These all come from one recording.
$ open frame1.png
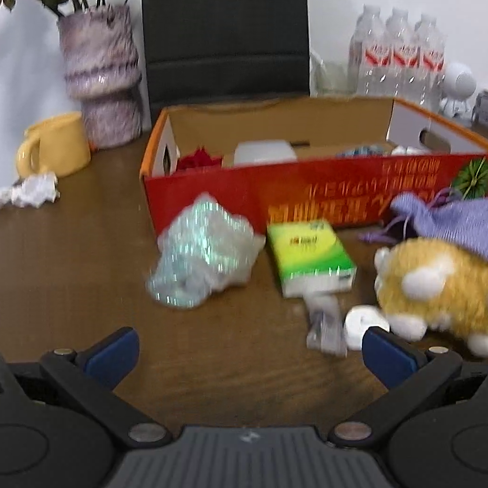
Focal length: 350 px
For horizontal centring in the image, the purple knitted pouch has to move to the left.
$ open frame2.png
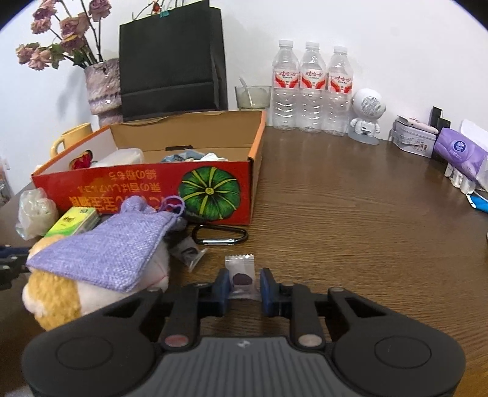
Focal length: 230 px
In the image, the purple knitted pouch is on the left.
